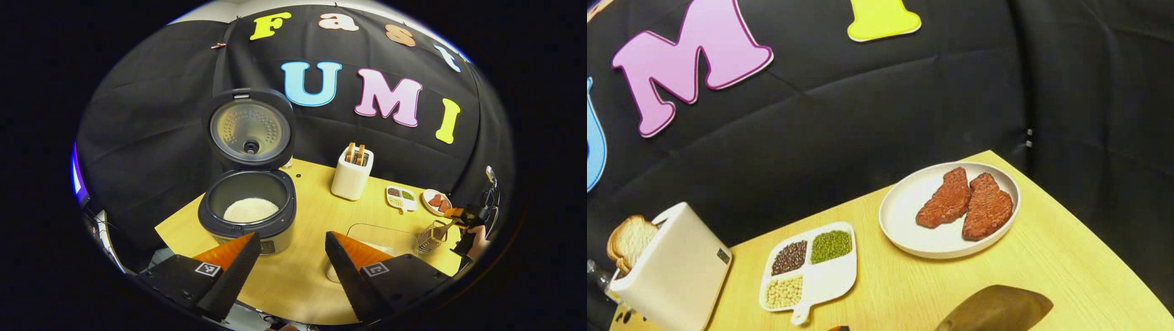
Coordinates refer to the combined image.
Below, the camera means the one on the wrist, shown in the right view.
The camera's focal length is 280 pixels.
Looking through the camera, the point at (934, 231) is about 34.1 centimetres away.
Of the two, the point at (1052, 186) and the point at (694, 109), the one nearest the camera is the point at (694, 109).
Looking through the camera, the point at (1008, 160) is about 72.9 centimetres away.
The point at (710, 228) sits 54.8 centimetres from the camera.
The straight-line distance between the point at (710, 228) and the point at (1008, 160) is 82.6 centimetres.
The photo places the point at (1082, 119) at a depth of 54.6 centimetres.
The camera is separated from the point at (852, 57) by 52.3 centimetres.
